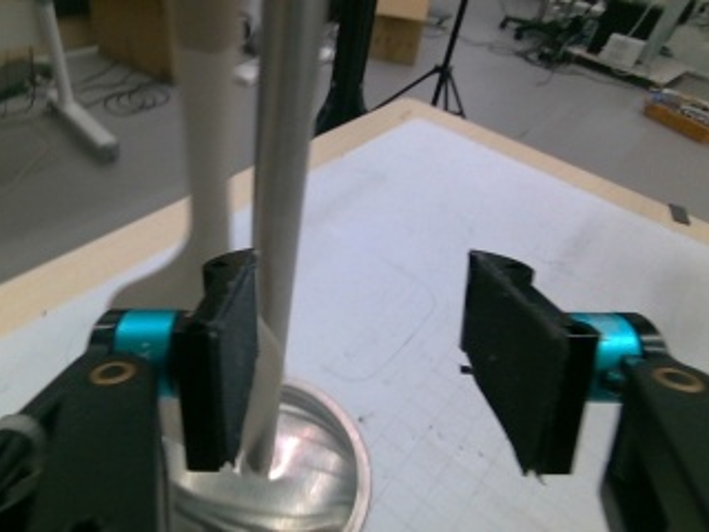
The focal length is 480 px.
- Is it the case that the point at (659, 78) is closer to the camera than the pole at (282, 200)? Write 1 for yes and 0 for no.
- 0
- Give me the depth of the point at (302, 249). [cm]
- 48.3 cm
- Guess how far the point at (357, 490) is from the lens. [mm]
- 311 mm
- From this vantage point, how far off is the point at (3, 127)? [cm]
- 168.1 cm
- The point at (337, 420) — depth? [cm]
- 34.6 cm
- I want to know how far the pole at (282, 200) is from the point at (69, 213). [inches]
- 59.9 in
